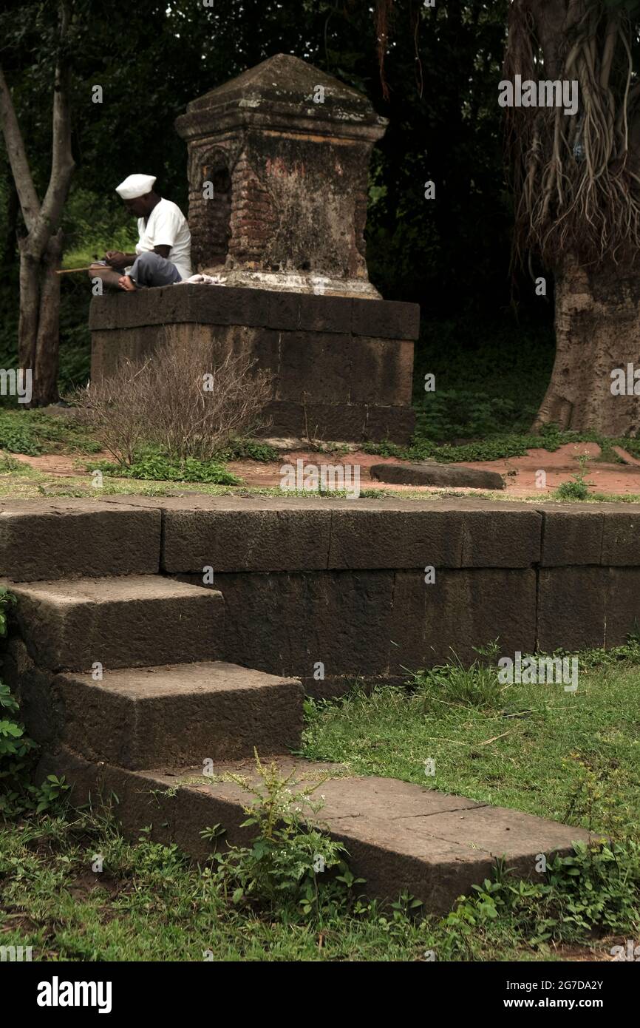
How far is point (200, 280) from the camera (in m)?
10.88
